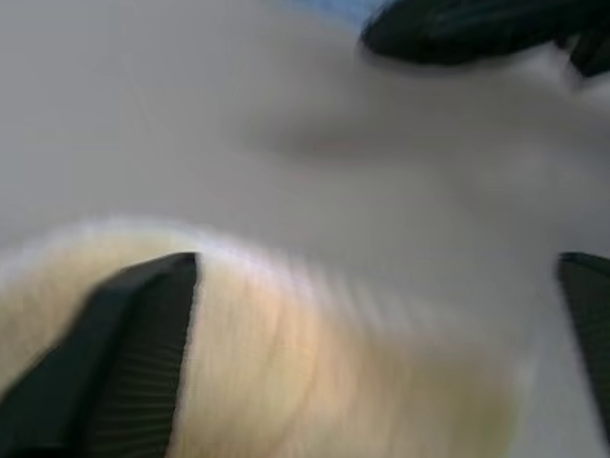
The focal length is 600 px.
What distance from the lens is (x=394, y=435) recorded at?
0.609 feet

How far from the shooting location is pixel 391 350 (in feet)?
0.685

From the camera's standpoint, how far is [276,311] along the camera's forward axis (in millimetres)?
207

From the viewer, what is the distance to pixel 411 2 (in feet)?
0.611

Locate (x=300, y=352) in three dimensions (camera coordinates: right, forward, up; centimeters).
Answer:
(-0.1, 19.8, -4.1)

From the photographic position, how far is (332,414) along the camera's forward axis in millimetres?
184

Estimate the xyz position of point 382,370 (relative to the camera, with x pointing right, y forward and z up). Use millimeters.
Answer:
(26, 202, -48)

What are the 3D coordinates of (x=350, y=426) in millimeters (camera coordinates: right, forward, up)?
(14, 183, -61)

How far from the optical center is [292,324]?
0.204 m

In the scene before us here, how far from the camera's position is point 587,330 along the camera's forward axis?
0.094 meters

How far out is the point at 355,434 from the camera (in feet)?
0.597

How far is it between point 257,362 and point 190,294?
0.311ft

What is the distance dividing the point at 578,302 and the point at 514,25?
112 millimetres

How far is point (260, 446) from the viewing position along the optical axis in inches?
6.72

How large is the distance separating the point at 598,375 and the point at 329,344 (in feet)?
0.395
